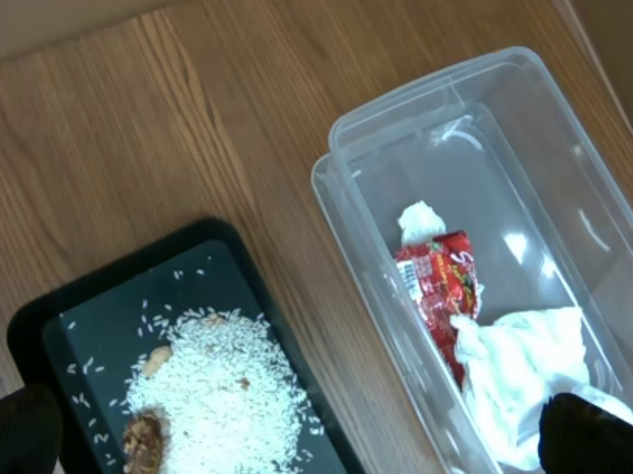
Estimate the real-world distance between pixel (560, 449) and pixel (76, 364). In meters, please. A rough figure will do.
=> The distance is about 0.39 meters.
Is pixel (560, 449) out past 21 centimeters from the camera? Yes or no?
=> no
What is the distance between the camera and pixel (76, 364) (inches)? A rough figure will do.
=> 15 inches, roughly.
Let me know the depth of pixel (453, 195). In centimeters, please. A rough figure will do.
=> It's roughly 47 centimeters from the lens.
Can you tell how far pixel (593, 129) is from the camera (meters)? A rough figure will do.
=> Maybe 0.52 meters.
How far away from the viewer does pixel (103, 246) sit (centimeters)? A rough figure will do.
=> Its depth is about 42 centimeters.
